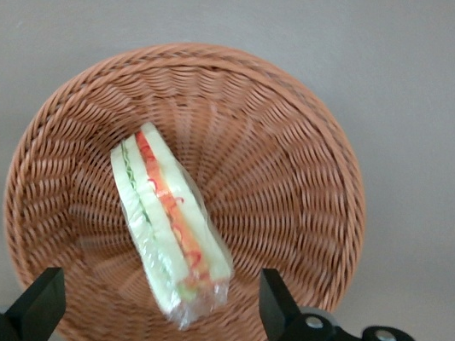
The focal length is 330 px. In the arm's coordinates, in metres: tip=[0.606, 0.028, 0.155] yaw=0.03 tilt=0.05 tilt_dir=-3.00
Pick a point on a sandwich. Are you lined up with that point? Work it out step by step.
Sandwich: pixel (169, 222)
Going straight down, the gripper lands at: (173, 234)
Offset right in the image ~ -0.003 m
Offset up in the image ~ 0.005 m
Image right, in the arm's axes = (cos(yaw), sin(yaw)) = (cos(0.03), sin(0.03)) = (1.000, 0.030)
Image up, in the arm's axes = (-sin(yaw), cos(yaw)) = (-0.030, 1.000)
Move = offset right * image right + offset up * image up = -0.003 * (1.000, 0.030) + 0.005 * (-0.030, 1.000) = (-0.003, 0.005) m
Target = tip + move = (0.606, 0.028) + (-0.003, 0.005) = (0.603, 0.033) m
Distance to move = sqrt((-0.003)**2 + 0.005**2) = 0.006 m
Lined up (within 0.02 m)? 0.006 < 0.02, so yes
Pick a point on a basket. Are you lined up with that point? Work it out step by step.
Basket: pixel (298, 171)
Going straight down, the gripper lands at: (173, 234)
Offset right in the image ~ 0.103 m
Offset up in the image ~ 0.025 m
Image right, in the arm's axes = (cos(yaw), sin(yaw)) = (cos(0.03), sin(0.03)) = (1.000, 0.030)
Image up, in the arm's axes = (-sin(yaw), cos(yaw)) = (-0.030, 1.000)
Move = offset right * image right + offset up * image up = 0.103 * (1.000, 0.030) + 0.025 * (-0.030, 1.000) = (0.102, 0.028) m
Target = tip + move = (0.606, 0.028) + (0.102, 0.028) = (0.708, 0.056) m
Distance to move = sqrt(0.102**2 + 0.028**2) = 0.106 m
Lined up (within 0.02 m)? 0.106 >= 0.02, so no
